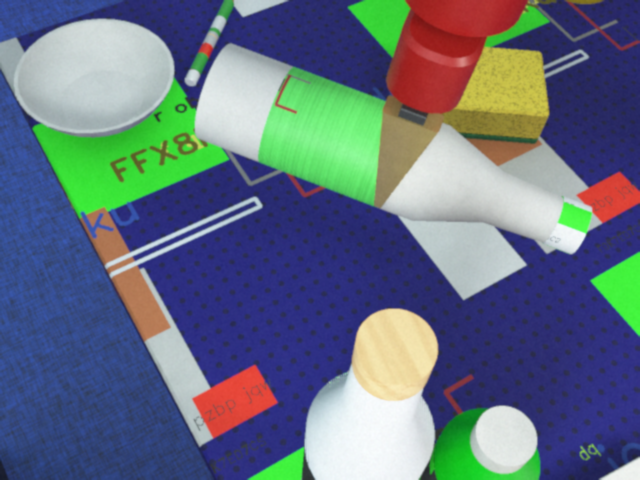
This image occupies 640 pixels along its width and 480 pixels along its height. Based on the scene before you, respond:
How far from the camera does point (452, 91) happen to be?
0.343 metres

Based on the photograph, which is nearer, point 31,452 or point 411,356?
point 411,356

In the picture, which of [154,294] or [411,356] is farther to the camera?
[154,294]

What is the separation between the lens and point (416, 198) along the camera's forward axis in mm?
429

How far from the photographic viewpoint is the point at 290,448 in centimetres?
48.9

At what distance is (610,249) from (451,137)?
0.221 meters

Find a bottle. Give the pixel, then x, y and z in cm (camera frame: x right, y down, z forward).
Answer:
(375, 406), at (2.1, 6.4, 29.2)

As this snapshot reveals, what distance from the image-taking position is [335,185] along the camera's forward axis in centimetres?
44.3

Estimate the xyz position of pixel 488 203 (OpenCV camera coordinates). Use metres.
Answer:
(0.096, -0.021, 0.434)

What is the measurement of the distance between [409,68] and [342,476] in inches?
7.20

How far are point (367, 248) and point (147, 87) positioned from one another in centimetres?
23.4

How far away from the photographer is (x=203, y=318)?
535mm

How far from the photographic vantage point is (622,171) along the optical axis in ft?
2.047

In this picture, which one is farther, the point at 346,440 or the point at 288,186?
the point at 288,186

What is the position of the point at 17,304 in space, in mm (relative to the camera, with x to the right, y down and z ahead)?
(-558, 119, 1407)

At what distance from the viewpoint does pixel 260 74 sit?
1.417 ft

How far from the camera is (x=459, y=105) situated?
605mm

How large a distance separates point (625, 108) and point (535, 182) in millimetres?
124
